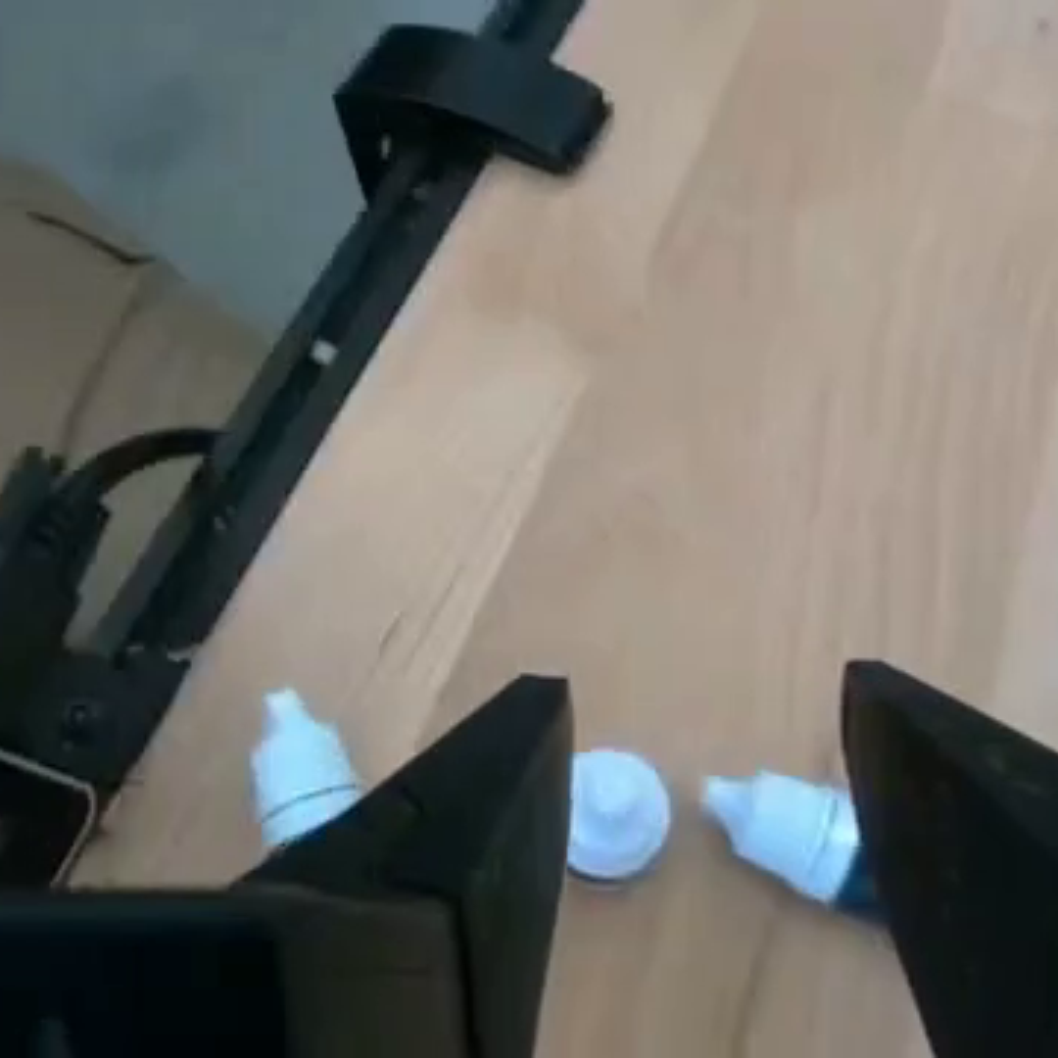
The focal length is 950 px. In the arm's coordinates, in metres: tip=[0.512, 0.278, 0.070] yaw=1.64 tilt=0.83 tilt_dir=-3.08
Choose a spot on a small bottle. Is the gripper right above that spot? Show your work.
Small bottle: pixel (786, 818)
Where the gripper would land: (678, 805)
Gap right in the picture ~ 0.016 m
Gap up in the picture ~ -0.005 m
Picture right, in the arm's axes = (cos(yaw), sin(yaw)) = (cos(1.64), sin(1.64)) = (-0.069, 0.998)
Picture up, in the arm's axes = (-sin(yaw), cos(yaw)) = (-0.998, -0.069)
Move = gap right * picture right + gap up * picture up = 0.016 * (-0.069, 0.998) + (-0.005) * (-0.998, -0.069) = (0.004, 0.016) m
Goal = tip + move = (0.512, 0.278) + (0.004, 0.016) = (0.516, 0.294) m
Distance to move = sqrt(0.004**2 + 0.016**2) = 0.016 m
Lined up (within 0.02 m)? 0.016 < 0.02, so yes
